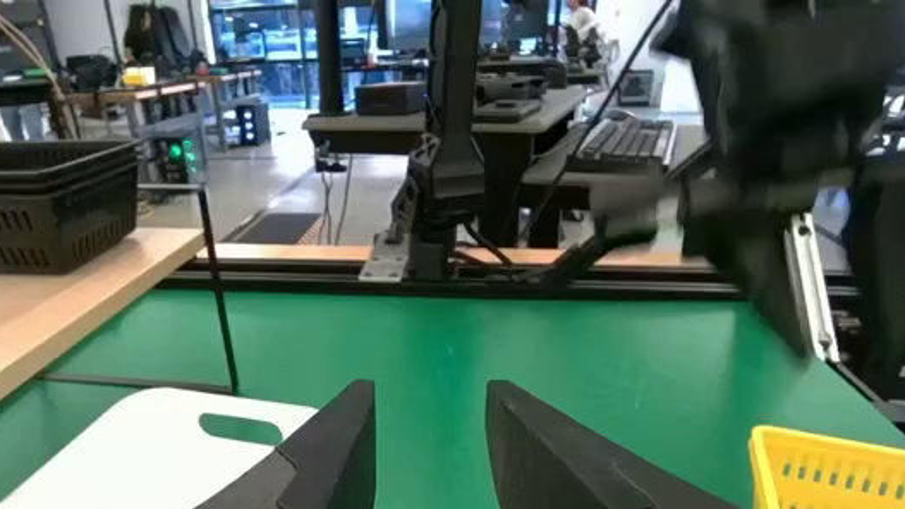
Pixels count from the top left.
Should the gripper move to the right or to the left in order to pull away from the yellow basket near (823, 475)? Left.
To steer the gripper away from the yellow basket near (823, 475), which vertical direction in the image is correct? Up.
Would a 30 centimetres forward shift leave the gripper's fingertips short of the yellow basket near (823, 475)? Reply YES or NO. NO.
